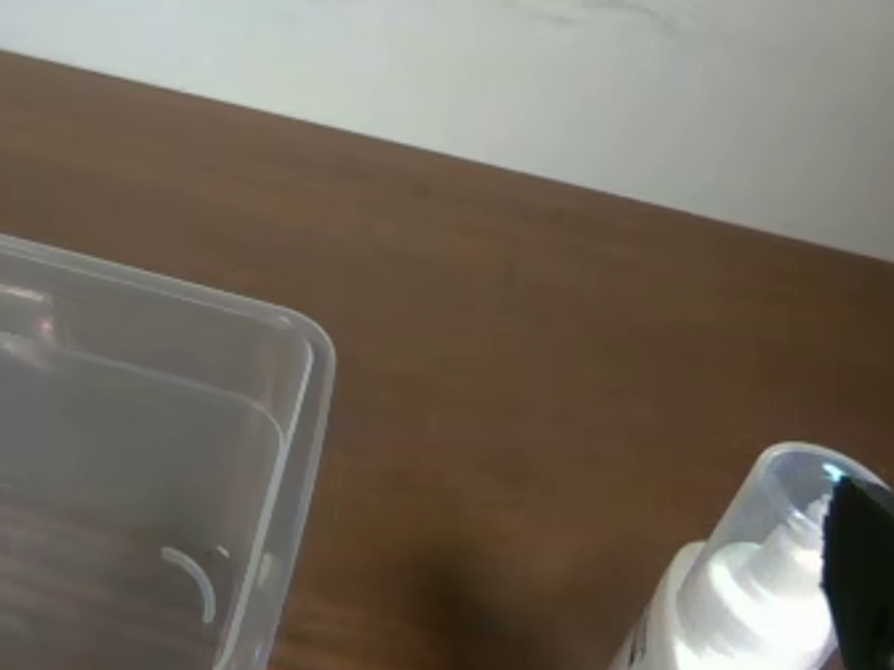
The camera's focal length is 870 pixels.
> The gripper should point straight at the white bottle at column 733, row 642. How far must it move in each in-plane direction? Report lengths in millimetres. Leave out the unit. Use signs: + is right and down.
80, 79
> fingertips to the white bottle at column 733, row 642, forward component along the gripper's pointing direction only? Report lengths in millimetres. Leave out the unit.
53
